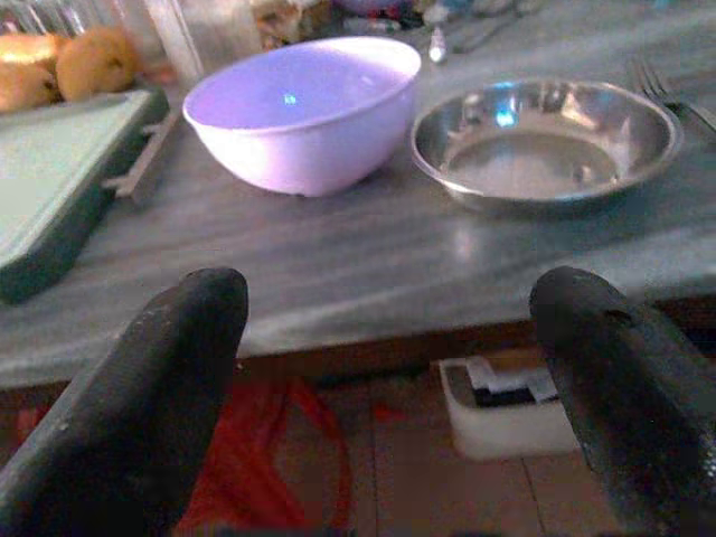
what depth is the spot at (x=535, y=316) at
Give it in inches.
3.9 in or so.

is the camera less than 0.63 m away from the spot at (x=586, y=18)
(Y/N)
Y

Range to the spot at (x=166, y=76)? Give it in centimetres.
That's 49.3 cm.

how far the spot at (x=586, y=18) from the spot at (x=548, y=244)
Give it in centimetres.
Estimated: 37.1 cm.

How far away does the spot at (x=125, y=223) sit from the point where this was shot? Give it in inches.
It's roughly 11.3 in from the lens.

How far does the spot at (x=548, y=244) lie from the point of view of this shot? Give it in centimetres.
That's 21.4 cm.

